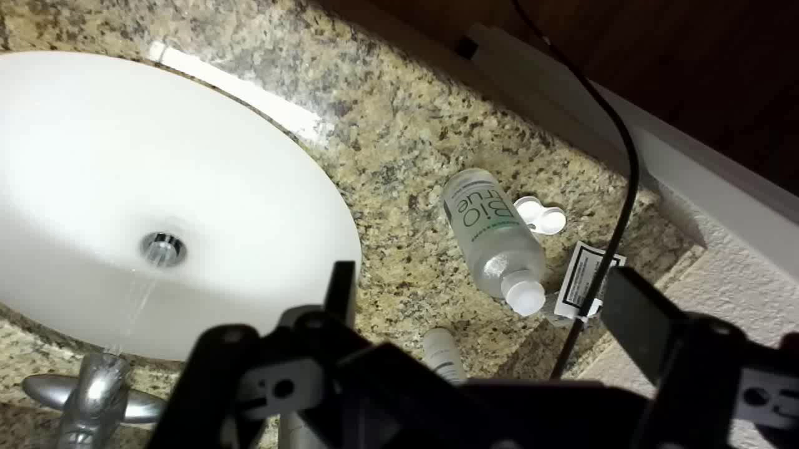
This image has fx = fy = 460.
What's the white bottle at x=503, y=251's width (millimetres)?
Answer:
roughly 55 mm
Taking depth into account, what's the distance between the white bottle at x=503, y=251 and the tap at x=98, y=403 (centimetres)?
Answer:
Somewhere around 41.2 cm.
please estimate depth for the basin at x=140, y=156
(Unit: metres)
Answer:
Roughly 0.404 m.
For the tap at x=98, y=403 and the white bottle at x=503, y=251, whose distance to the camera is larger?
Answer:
My answer is the tap.
